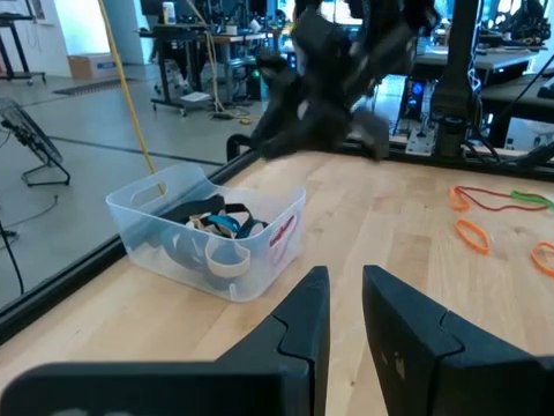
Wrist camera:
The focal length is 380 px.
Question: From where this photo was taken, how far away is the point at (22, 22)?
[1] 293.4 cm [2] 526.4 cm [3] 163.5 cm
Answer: [2] 526.4 cm

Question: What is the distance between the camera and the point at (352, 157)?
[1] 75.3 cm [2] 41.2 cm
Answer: [1] 75.3 cm

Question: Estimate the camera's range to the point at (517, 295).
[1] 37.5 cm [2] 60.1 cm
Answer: [1] 37.5 cm

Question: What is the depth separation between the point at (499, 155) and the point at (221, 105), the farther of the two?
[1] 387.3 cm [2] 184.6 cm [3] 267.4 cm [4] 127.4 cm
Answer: [1] 387.3 cm

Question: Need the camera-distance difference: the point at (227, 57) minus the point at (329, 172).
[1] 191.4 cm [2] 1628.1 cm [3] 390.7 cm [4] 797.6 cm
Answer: [3] 390.7 cm

